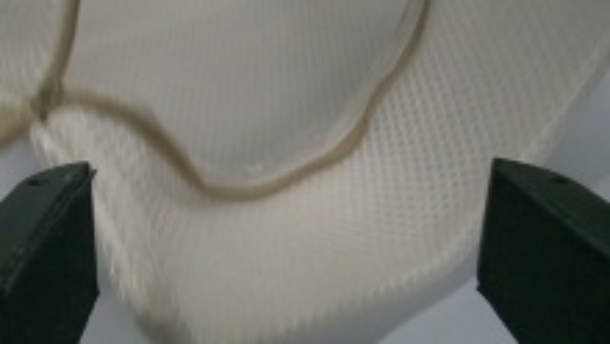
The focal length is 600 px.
pixel 225,123 to pixel 331,228 dist (centimeters): 6
depth to pixel 331,228 (centimeters): 21
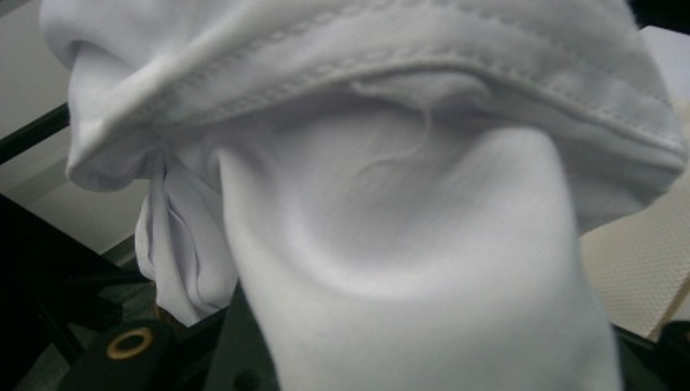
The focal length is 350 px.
pixel 612,289 to pixel 625,321 dist (centimeters): 3
depth to pixel 612,289 (centimeters): 32
